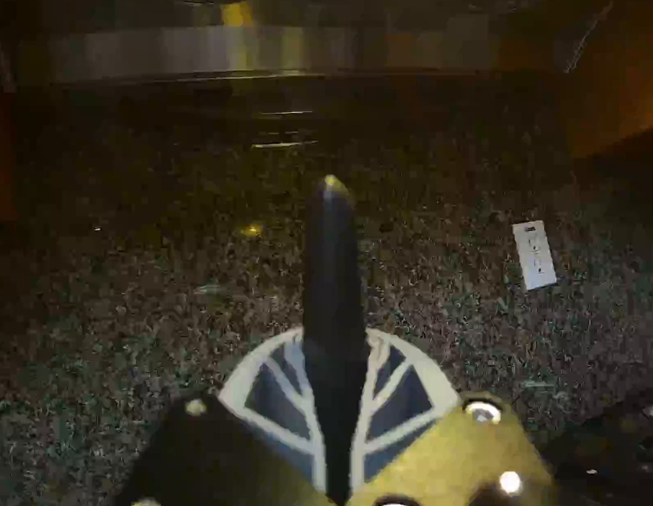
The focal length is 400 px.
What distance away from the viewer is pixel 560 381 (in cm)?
64.5

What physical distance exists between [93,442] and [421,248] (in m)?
0.512

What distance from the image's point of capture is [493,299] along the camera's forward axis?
630 millimetres

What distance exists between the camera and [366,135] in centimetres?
60.4

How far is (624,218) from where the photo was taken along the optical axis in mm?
737

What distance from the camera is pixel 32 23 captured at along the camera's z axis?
39.8cm

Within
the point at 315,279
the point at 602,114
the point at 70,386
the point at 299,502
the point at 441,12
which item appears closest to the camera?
the point at 299,502

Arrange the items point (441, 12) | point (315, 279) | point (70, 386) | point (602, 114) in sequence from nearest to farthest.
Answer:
point (315, 279) < point (70, 386) < point (441, 12) < point (602, 114)

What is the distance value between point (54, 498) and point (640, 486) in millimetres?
692

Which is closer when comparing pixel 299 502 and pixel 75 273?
pixel 299 502

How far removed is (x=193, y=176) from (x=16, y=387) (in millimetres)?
345

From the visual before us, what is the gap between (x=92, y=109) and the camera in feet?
1.649

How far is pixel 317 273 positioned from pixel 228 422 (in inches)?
1.76

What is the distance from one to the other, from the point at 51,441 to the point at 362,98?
24.72 inches

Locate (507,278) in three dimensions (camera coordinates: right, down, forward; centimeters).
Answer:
(29.7, 4.4, 64.2)

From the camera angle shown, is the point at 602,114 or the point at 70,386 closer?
the point at 70,386

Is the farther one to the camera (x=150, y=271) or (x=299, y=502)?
(x=150, y=271)

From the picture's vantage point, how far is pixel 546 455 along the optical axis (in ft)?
1.715

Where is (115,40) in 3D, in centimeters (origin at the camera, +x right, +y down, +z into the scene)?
(-26.6, -26.2, 45.4)

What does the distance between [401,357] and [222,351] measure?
451 millimetres

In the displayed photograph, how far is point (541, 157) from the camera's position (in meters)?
0.694

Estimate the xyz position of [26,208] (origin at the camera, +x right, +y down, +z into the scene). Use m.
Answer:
(-0.382, -0.052, 0.471)

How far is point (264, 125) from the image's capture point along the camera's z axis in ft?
1.847
